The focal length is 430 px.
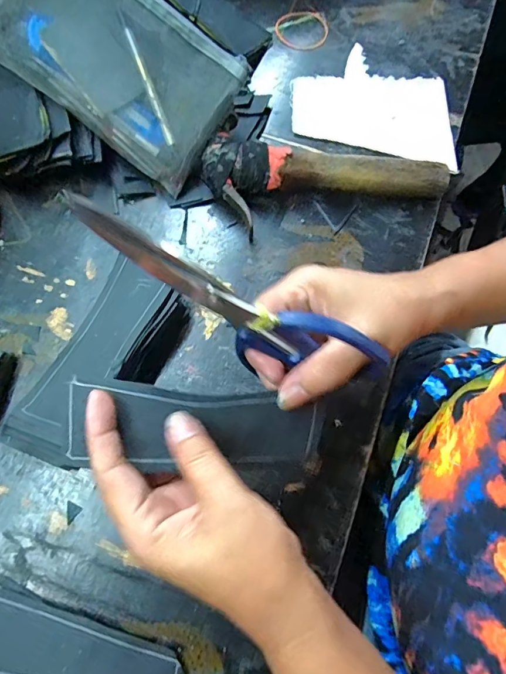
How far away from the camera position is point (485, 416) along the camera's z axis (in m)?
0.254

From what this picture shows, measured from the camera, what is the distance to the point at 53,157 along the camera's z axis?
0.370m

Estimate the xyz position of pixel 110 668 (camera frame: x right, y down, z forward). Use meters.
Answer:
(-0.093, 0.216, 0.280)

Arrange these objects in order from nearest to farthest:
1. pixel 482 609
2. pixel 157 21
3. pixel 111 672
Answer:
pixel 482 609
pixel 111 672
pixel 157 21

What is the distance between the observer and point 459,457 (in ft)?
0.916

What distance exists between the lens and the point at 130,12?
364 mm

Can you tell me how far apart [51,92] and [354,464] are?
1.303ft

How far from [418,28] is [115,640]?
64.6 cm

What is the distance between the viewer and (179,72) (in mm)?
376

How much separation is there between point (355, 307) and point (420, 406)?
18.1cm

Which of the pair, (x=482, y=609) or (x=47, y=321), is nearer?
(x=482, y=609)

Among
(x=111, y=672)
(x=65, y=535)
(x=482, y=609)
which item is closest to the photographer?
(x=482, y=609)

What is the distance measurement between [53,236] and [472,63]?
0.467 metres

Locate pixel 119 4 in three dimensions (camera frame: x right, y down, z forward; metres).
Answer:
(-0.112, -0.280, 0.362)

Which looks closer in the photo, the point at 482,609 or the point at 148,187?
the point at 482,609

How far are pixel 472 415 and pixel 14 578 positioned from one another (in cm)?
33.2

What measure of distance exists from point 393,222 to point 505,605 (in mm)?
303

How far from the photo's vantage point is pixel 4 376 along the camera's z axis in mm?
336

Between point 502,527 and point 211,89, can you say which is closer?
point 502,527

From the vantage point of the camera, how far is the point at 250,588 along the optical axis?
0.669ft

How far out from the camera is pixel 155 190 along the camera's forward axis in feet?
1.337

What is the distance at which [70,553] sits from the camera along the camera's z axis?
1.019 feet

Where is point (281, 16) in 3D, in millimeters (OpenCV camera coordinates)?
(32, -358, 479)
